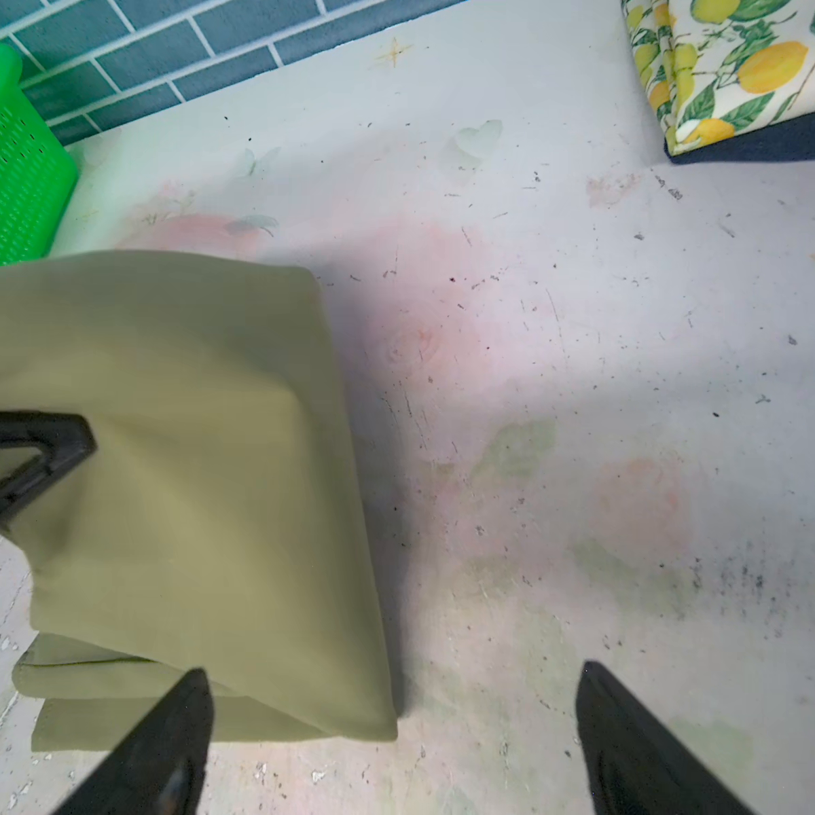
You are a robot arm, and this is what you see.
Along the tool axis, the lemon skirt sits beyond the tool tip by 7.8 in.
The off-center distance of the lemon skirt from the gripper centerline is 7.3 in to the right.
